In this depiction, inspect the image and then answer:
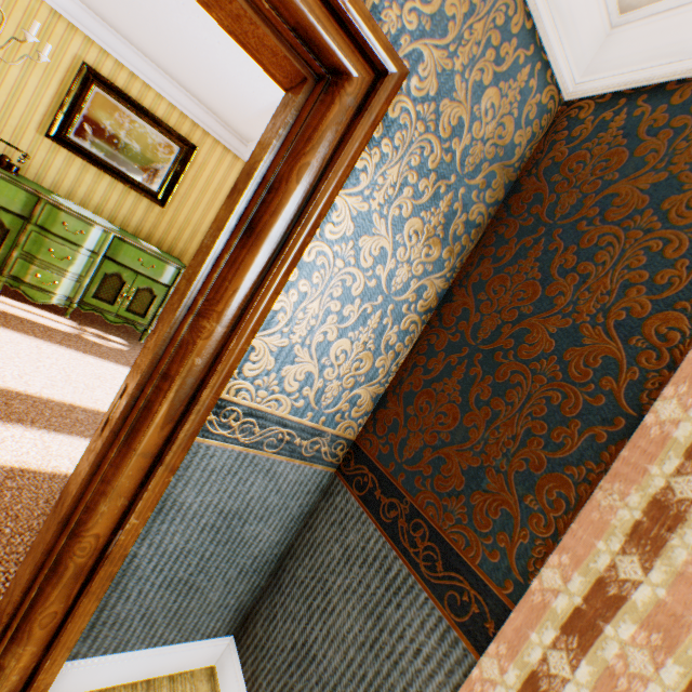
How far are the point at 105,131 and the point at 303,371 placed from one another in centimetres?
508

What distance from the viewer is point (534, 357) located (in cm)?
115

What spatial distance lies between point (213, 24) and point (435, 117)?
2.77 meters

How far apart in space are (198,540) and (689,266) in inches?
72.5

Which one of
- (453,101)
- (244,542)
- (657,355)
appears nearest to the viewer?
(657,355)

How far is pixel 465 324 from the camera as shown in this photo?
1.39 meters

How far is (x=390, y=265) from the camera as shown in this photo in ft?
4.34

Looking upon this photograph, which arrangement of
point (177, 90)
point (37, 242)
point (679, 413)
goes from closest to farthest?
point (679, 413), point (37, 242), point (177, 90)

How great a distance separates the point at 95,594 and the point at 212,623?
0.65 m

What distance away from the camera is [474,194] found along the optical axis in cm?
140

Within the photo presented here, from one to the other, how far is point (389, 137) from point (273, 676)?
2086mm

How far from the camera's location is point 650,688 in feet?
2.16

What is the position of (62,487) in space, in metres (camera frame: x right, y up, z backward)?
(-1.69, -0.84, -2.06)

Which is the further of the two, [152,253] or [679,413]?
[152,253]

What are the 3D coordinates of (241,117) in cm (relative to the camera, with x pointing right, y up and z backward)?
(-130, 285, -431)

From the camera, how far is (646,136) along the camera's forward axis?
1167 millimetres

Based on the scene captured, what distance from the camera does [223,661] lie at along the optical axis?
162 centimetres

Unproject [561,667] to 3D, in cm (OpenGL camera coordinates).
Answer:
(48, -71, -76)

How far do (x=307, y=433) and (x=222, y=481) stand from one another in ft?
1.19

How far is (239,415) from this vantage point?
123cm

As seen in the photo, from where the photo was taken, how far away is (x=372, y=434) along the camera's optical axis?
1517 millimetres

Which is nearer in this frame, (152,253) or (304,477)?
(304,477)

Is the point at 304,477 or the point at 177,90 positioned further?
the point at 177,90
